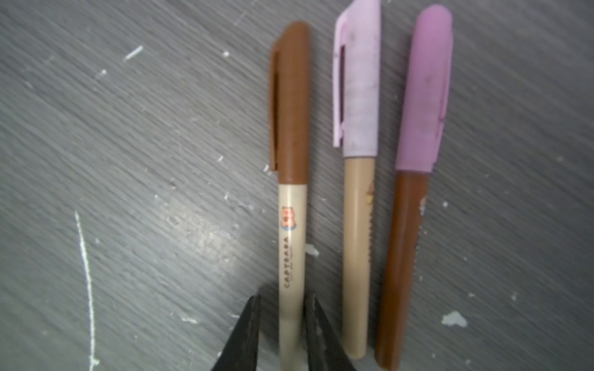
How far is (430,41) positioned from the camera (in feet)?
0.255

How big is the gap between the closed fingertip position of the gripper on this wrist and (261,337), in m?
0.020

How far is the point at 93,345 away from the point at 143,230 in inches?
2.44

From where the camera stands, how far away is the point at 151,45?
0.094 meters

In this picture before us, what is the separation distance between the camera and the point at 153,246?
9.9cm

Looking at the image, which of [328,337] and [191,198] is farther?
[191,198]

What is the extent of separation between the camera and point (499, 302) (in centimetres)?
9.3

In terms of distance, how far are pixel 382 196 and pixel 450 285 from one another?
4.9 centimetres

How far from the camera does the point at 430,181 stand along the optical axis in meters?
0.091

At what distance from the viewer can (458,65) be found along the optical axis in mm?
88

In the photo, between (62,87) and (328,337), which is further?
(62,87)

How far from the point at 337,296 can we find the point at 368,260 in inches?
0.94

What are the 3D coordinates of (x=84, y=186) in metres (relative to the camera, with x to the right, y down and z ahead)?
(-0.095, 0.000, 0.099)

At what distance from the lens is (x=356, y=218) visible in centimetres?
8.4

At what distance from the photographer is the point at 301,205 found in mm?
84

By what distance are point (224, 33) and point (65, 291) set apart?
139 millimetres

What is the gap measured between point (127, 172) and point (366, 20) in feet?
0.389

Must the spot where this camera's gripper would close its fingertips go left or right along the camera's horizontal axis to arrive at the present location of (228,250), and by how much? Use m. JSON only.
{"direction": "left", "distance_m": 0.025}

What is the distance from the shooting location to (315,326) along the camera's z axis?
7.4 centimetres

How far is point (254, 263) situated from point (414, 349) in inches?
3.25

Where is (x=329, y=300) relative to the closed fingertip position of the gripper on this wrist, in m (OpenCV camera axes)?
(0.022, -0.001, 0.002)

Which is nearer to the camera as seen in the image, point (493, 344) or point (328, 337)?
point (328, 337)

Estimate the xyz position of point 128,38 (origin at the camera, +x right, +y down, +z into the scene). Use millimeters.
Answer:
(-70, -63, 94)

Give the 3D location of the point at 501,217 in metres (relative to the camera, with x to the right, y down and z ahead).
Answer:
(0.095, 0.012, 0.091)

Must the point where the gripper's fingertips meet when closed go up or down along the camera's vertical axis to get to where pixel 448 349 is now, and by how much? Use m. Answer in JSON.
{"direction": "down", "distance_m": 0.019}
